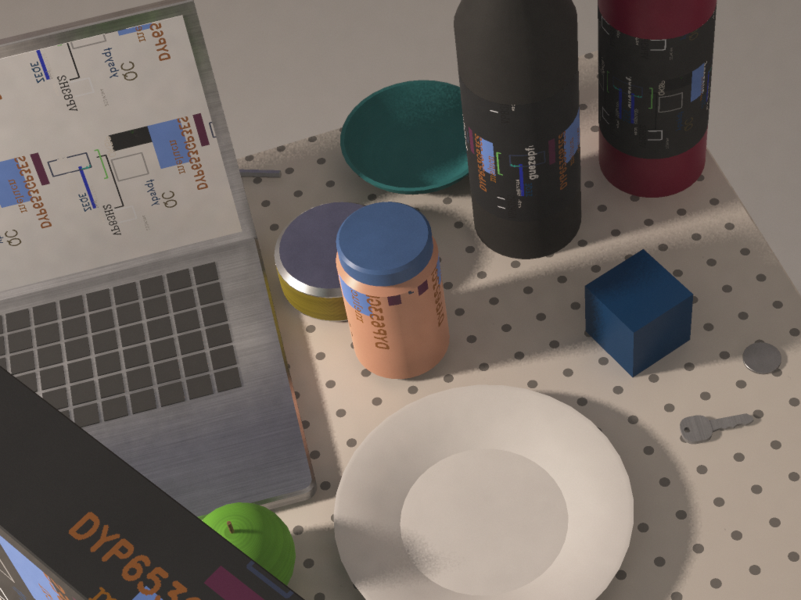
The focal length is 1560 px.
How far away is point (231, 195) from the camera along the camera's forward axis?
107.3 cm

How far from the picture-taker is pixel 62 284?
1094 millimetres

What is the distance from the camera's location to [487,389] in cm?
99.4

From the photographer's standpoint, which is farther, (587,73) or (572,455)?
(587,73)

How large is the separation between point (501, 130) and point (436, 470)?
218 mm

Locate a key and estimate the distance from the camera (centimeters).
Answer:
[707,426], 97.7 centimeters

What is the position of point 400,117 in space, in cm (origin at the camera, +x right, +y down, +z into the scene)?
(0.0, -13.6, 116.5)

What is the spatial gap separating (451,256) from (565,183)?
10.2cm

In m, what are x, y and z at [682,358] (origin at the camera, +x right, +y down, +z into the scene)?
(0.183, 0.038, 1.015)

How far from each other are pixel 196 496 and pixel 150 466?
0.130 feet

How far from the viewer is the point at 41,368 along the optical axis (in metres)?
1.050

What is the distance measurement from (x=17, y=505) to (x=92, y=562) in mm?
45

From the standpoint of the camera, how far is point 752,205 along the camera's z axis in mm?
2066

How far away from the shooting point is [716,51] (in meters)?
2.251

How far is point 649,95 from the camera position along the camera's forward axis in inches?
40.34

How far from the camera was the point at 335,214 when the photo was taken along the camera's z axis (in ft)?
3.534

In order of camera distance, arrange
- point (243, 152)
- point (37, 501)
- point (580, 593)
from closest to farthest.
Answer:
point (37, 501) → point (580, 593) → point (243, 152)

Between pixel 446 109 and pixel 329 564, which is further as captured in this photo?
pixel 446 109

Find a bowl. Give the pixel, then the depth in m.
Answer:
[407,137], 1.159 m
